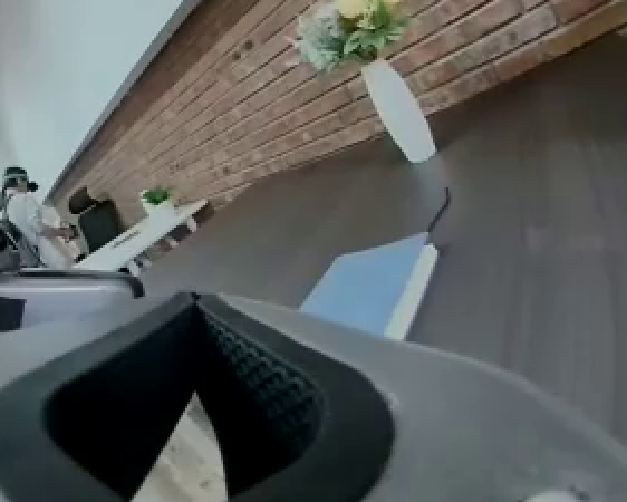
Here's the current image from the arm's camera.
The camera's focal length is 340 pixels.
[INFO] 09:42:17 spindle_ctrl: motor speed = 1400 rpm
what is distance of the spot at pixel <349, 172> to the camera
In centimetres, please. Return JSON. -> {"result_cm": 83.2}
Give an estimate of the distance between the spot at pixel <371, 155> and the notebook located at <373, 286>. In centimetres, please. Return JSON. -> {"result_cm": 51.3}
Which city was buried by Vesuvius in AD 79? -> Pompeii was buried when Mount Vesuvius erupted in AD 79.
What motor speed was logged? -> 1400 rpm
Please report the distance between the lens and the notebook located at <373, 286>. In centimetres, please. Return JSON. -> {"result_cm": 41.9}
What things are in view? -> A gripper, a blue book or notebook, a white vase of flowers, a brick wall, a white table with a potted plant, a black chair and a person.
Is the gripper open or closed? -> It looks open.
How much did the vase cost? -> Can't tell from the photo.
